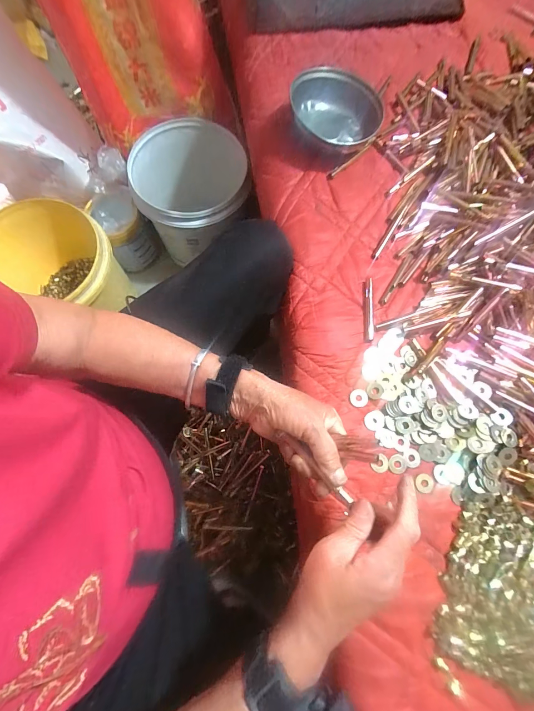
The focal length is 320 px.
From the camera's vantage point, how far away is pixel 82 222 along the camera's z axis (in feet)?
2.419

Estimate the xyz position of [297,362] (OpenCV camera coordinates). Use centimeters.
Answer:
(4.0, 0.9, 42.1)

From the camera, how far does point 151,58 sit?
0.663 m

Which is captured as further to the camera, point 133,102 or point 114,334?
point 133,102

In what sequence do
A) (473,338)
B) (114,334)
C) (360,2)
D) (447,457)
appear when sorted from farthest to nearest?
(360,2)
(473,338)
(447,457)
(114,334)

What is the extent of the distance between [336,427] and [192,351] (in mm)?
172

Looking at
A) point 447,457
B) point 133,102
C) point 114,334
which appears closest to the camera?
point 114,334

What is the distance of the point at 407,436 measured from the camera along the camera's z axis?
39.0cm

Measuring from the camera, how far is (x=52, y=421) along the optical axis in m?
0.232

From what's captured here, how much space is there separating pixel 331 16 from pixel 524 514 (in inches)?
33.23

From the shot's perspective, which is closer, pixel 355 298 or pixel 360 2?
pixel 355 298

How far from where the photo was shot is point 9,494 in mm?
192

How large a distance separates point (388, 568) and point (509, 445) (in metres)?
0.243

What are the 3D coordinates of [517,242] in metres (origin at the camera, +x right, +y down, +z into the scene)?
(0.347, -0.157, 0.437)

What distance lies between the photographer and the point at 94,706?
1.772ft

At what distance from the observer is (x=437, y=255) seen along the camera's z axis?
457mm

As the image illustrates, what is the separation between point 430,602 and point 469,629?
45 mm

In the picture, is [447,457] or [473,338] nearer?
[447,457]

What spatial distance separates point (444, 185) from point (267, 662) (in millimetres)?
606

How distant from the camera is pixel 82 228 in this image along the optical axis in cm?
76.6

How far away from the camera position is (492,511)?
36.6cm

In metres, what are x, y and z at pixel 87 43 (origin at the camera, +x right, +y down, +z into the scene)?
(-0.364, -0.631, 0.639)

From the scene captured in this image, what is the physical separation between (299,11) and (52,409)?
75.9 cm
